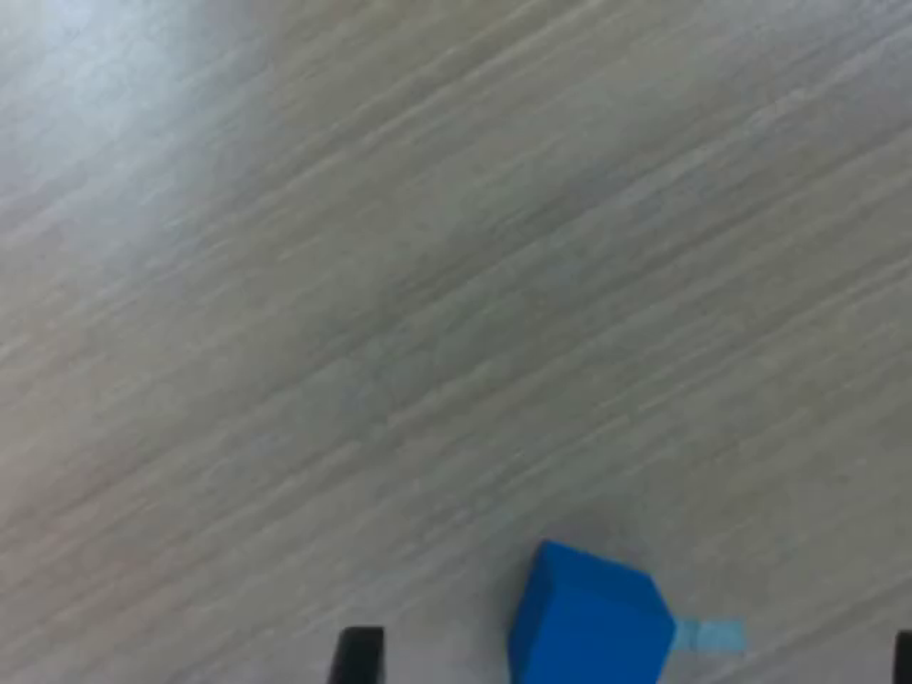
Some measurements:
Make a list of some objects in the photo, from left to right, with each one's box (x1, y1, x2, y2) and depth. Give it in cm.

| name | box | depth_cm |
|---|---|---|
| blue cube | [509, 542, 675, 684] | 16.9 |
| light blue tape | [673, 618, 747, 653] | 19.5 |

